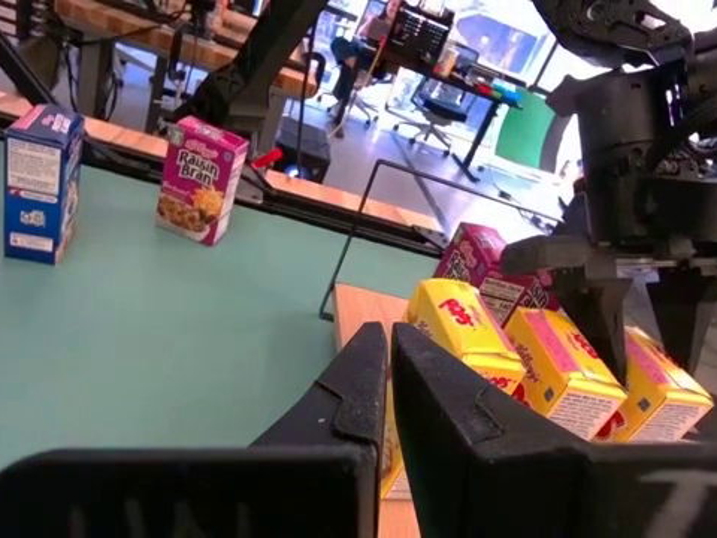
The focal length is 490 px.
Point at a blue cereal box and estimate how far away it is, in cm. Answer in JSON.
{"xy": [47, 133], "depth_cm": 38.7}
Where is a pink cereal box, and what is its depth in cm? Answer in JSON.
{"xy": [475, 248], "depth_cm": 38.9}
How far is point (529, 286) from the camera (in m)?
0.38
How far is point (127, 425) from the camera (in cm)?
33.3
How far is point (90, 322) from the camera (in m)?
0.40
